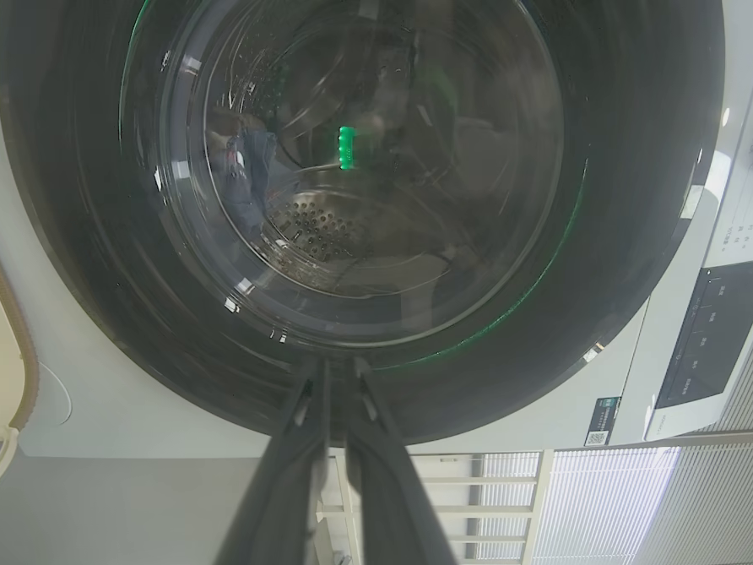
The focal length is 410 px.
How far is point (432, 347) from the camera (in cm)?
39.2
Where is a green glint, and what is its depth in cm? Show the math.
Location: (344, 129)
Edge pixels: (345, 170), (347, 127)
Size in pixels = √((347 - 345)² + (170 - 127)²) = 43 px
Real size ≈ 3.5 cm
Distance from the camera = focal length × real size / size in pixels = 410 × 3.5 / 43 = 33.4 cm
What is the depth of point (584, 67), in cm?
27.0
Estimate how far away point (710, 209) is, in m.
0.338
